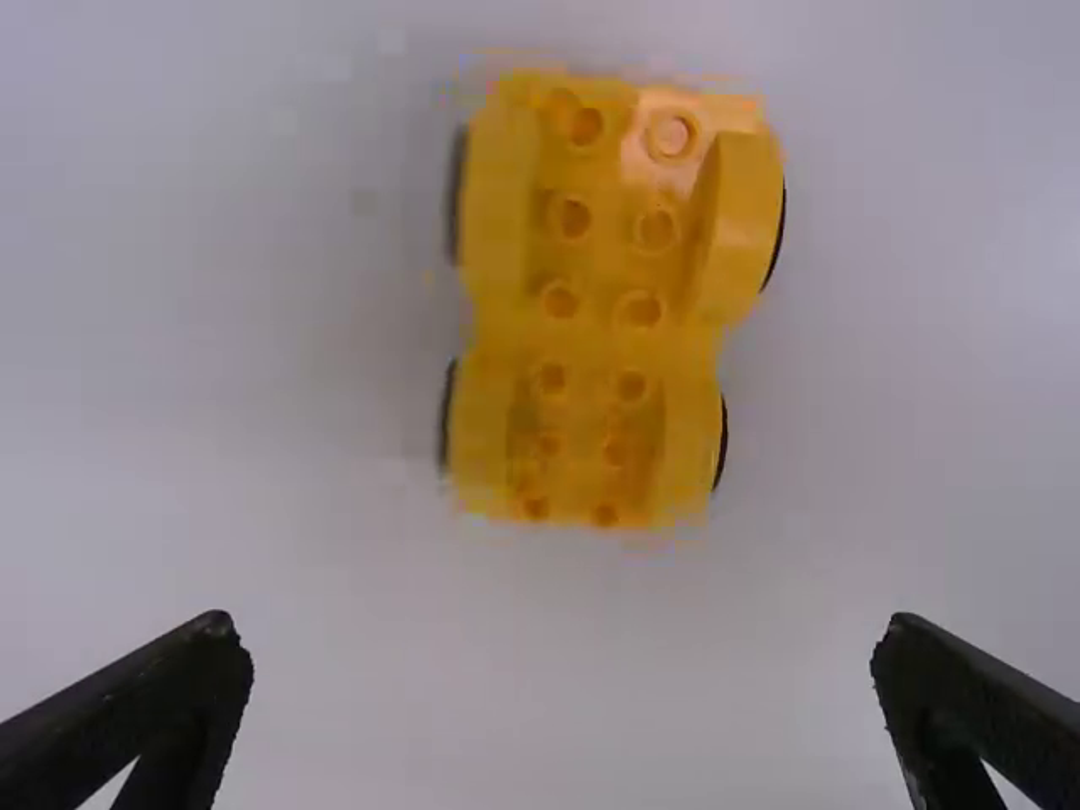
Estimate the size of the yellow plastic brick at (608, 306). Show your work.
Actual size ≈ 9.1 cm
Opposite edges: (585, 521), (632, 87)
Size in the image = √((632 − 585)² + (521 − 87)²) = 437 px
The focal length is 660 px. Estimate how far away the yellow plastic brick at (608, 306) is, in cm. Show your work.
Distance = focal length × actual size / size in the image = 660 × 9.1 / 437 = 13.7 cm
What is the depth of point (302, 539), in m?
0.189
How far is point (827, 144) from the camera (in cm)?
14.3
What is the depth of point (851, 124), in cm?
14.1
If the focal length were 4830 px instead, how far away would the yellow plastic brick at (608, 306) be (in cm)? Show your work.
Distance = focal length × actual size / size in the image = 4830 × 9.1 / 437 = 100.6 cm
